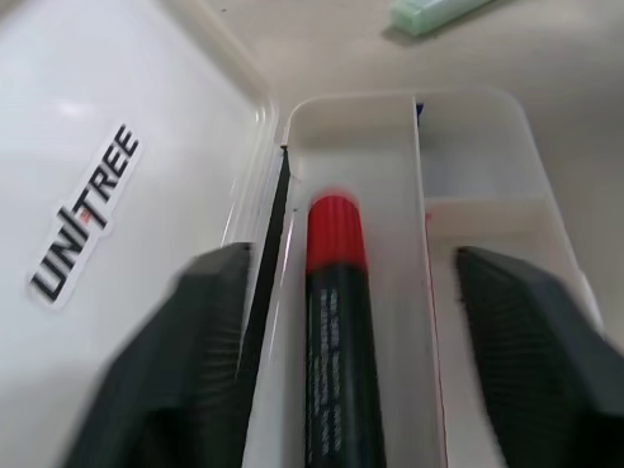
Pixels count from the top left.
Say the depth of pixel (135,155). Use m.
around 0.124 m
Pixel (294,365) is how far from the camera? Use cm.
around 13.0 cm
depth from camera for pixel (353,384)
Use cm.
around 10.9 cm
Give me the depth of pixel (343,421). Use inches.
around 4.1 in
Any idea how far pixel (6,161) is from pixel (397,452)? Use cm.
around 10.3 cm
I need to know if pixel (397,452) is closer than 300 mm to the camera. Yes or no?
yes
